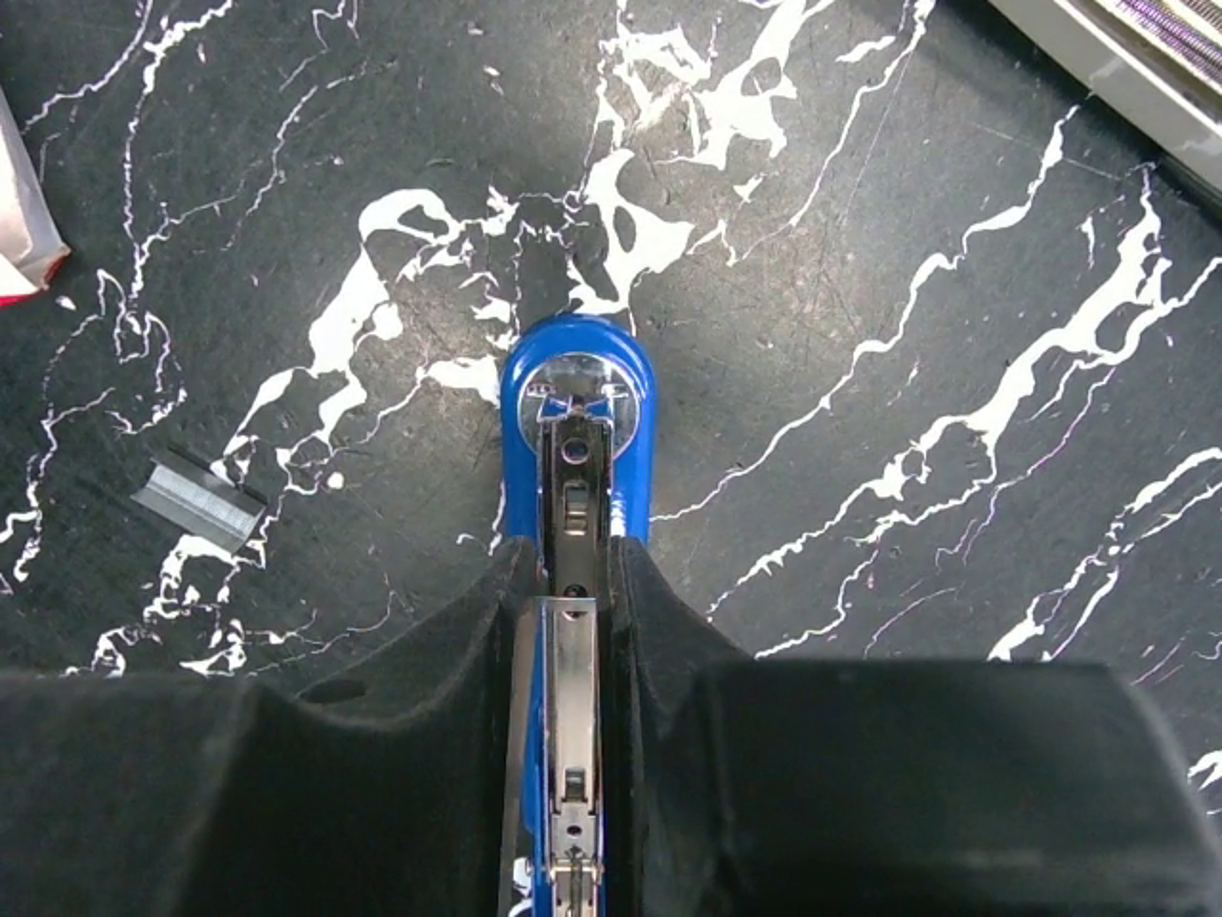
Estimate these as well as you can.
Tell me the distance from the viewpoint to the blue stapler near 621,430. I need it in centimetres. Roughly 18.1 centimetres from the viewpoint.
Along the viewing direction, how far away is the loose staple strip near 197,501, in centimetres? 19.0 centimetres.
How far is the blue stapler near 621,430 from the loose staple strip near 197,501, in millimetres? They're about 110 millimetres apart.
